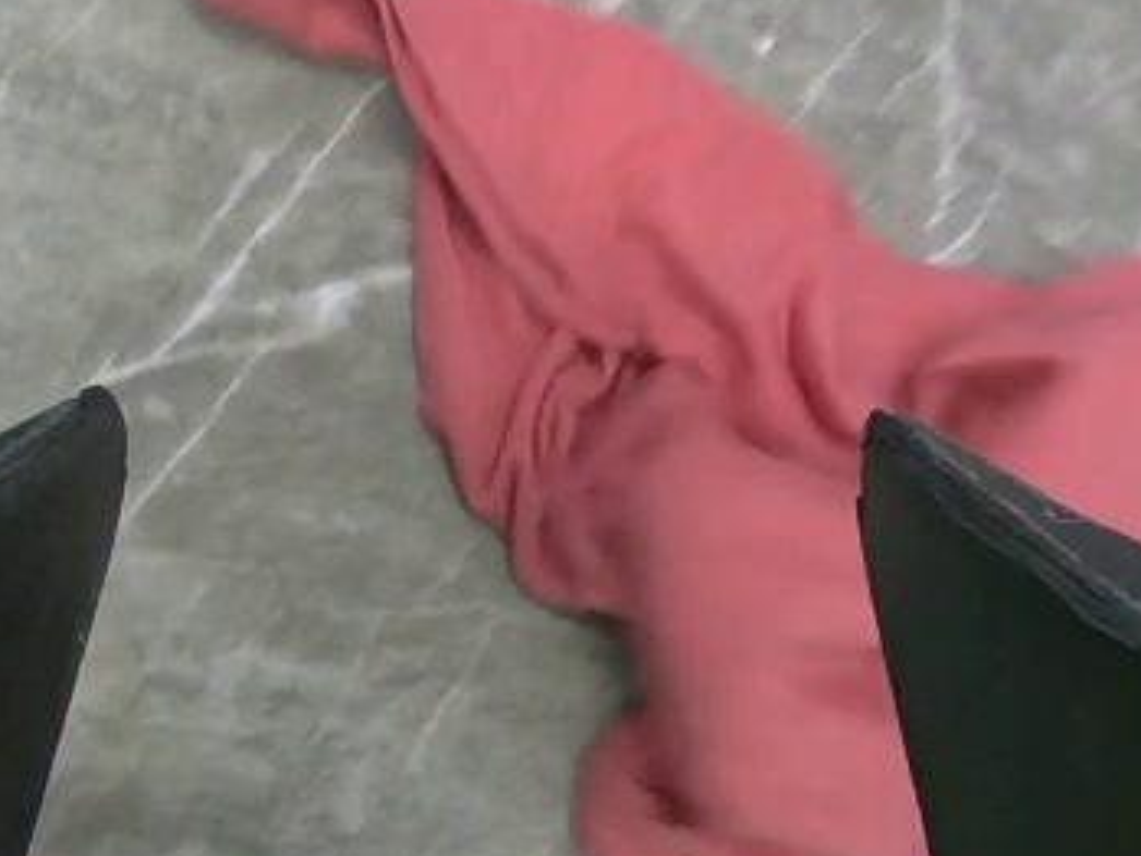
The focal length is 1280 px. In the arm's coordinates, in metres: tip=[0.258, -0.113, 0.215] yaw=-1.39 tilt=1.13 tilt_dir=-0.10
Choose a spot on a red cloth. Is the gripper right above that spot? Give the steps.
Red cloth: pixel (668, 325)
Where the gripper would land: (98, 467)
Offset right in the image ≈ 0.154 m
Offset up in the image ≈ 0.047 m
Image right, in the arm's axes = (cos(yaw), sin(yaw)) = (cos(-1.39), sin(-1.39)) = (0.180, -0.984)
Image up, in the arm's axes = (-sin(yaw), cos(yaw)) = (0.984, 0.180)
Move = offset right × image right + offset up × image up = 0.154 × (0.180, -0.984) + 0.047 × (0.984, 0.180) = (0.074, -0.143) m
Target = tip + move = (0.258, -0.113) + (0.074, -0.143) = (0.332, -0.256) m
Length of the move = √(0.074² + (-0.143)²) = 0.161 m
Lined up (within 0.02 m)? 0.161 ≥ 0.02, so no
